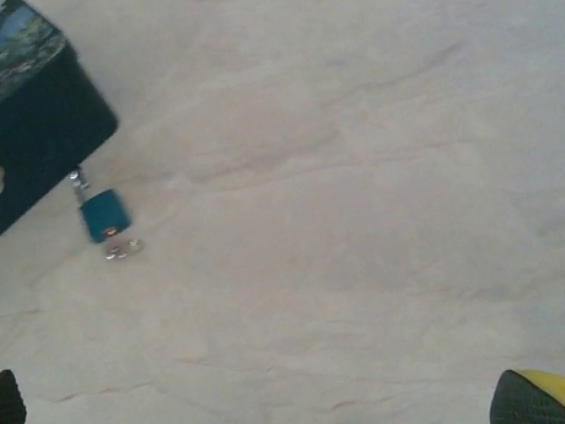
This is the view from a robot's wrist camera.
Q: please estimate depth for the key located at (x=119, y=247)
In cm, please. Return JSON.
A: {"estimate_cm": 27.4}
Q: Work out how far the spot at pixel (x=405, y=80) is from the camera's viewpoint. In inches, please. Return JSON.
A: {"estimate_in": 11.8}
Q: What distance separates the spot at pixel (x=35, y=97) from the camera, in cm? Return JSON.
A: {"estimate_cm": 24.6}
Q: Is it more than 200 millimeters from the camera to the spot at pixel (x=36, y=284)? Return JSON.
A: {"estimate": true}
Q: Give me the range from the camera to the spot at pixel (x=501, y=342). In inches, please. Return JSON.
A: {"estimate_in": 9.1}
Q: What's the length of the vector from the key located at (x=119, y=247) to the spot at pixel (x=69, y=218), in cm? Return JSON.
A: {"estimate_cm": 4.2}
